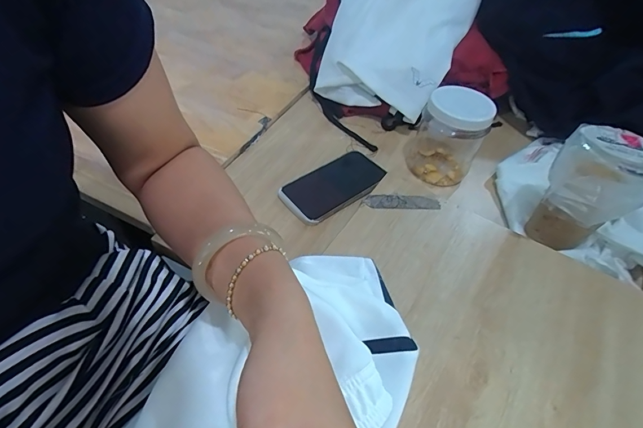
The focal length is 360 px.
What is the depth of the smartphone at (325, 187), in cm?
53.3
